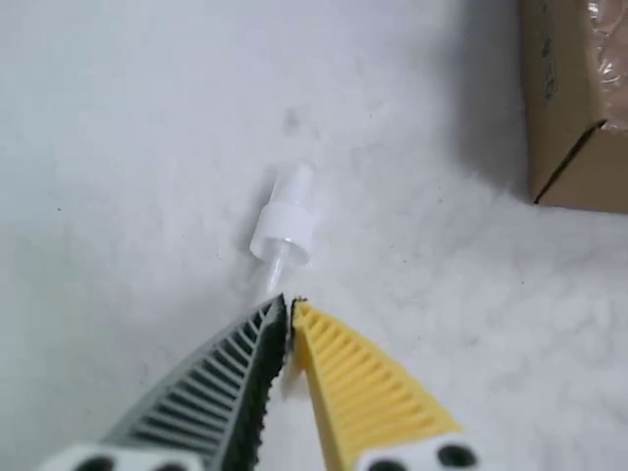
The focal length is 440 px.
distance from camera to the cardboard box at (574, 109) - 14.9 cm
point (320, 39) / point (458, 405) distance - 18.5 cm
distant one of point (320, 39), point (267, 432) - Point (320, 39)
